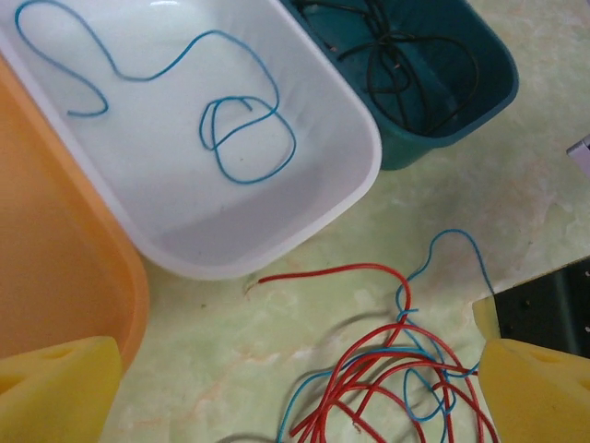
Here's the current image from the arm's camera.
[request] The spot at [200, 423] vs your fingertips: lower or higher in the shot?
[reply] The spot at [200, 423] is lower in the shot.
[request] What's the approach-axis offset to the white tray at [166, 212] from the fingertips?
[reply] Close to 140mm.
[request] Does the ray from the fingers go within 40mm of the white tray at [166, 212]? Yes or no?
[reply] No
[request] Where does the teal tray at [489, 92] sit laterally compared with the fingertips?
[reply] 161mm to the right, more or less.
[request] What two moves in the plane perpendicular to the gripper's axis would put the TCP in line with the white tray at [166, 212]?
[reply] It's 89mm to the left and 39mm down in the gripper's frame.
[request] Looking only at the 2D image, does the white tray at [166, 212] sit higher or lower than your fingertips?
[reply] In the 2D image, the white tray at [166, 212] appears higher than the fingertips.
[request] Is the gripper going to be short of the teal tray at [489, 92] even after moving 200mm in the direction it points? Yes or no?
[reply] Yes
